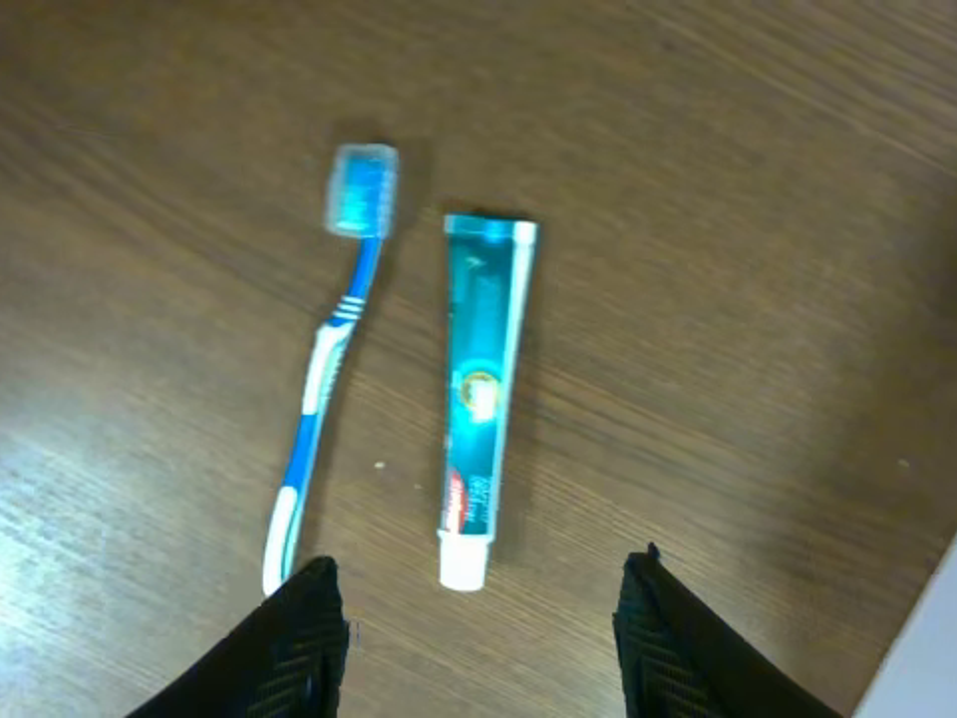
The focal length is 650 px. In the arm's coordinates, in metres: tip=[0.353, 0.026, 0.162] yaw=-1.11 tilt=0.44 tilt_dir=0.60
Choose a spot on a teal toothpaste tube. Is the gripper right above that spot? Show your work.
Teal toothpaste tube: at (485, 379)
Going straight down, the gripper lands at: (511, 435)
Offset right in the picture ~ -0.010 m
Offset up in the picture ~ 0.024 m
Picture right, in the arm's axes = (cos(yaw), sin(yaw)) = (cos(-1.11), sin(-1.11)) = (0.445, -0.896)
Picture up, in the arm's axes = (-sin(yaw), cos(yaw)) = (0.896, 0.445)
Move = offset right * picture right + offset up * picture up = -0.010 * (0.445, -0.896) + 0.024 * (0.896, 0.445) = (0.017, 0.020) m
Goal = tip + move = (0.353, 0.026) + (0.017, 0.020) = (0.370, 0.046) m
Length of the move = sqrt(0.017**2 + 0.020**2) = 0.026 m
Lined up (within 0.02 m)? 0.026 >= 0.02, so no
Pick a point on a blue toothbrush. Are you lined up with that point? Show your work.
Blue toothbrush: at (335, 359)
Going straight down, the gripper lands at: (511, 435)
Offset right in the picture ~ -0.072 m
Offset up in the picture ~ 0.030 m
Picture right, in the arm's axes = (cos(yaw), sin(yaw)) = (cos(-1.11), sin(-1.11)) = (0.445, -0.896)
Picture up, in the arm's axes = (-sin(yaw), cos(yaw)) = (0.896, 0.445)
Move = offset right * picture right + offset up * picture up = -0.072 * (0.445, -0.896) + 0.030 * (0.896, 0.445) = (-0.005, 0.078) m
Goal = tip + move = (0.353, 0.026) + (-0.005, 0.078) = (0.348, 0.104) m
Length of the move = sqrt((-0.005)**2 + 0.078**2) = 0.078 m
Lined up (within 0.02 m)? 0.078 >= 0.02, so no
